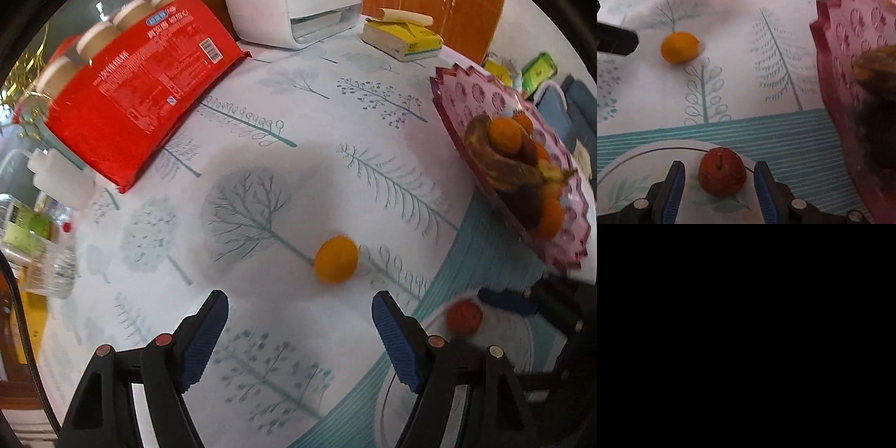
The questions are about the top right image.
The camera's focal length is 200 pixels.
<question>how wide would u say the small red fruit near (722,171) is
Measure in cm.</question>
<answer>3.1</answer>
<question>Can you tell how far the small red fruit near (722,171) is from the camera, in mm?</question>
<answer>116</answer>
